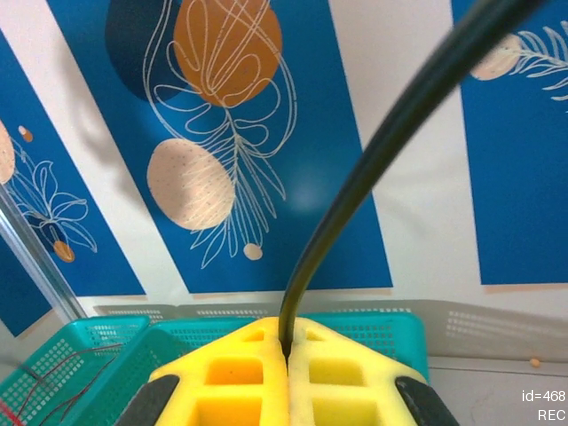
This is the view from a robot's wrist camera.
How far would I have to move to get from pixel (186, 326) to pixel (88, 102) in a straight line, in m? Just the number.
0.442

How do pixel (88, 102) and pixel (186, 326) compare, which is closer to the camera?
pixel (88, 102)

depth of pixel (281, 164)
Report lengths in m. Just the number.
0.521

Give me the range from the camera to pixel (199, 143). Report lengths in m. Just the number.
0.552

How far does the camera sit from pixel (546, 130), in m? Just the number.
0.387

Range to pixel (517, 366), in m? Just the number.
0.514

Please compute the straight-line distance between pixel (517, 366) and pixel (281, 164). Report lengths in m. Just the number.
0.463

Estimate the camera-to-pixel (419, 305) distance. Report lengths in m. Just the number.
0.554

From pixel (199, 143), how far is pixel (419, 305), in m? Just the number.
0.435

